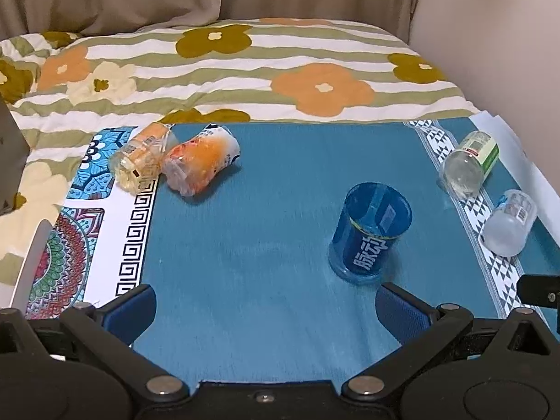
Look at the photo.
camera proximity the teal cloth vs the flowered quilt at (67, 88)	The teal cloth
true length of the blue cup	10.3 centimetres
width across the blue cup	5.3 centimetres
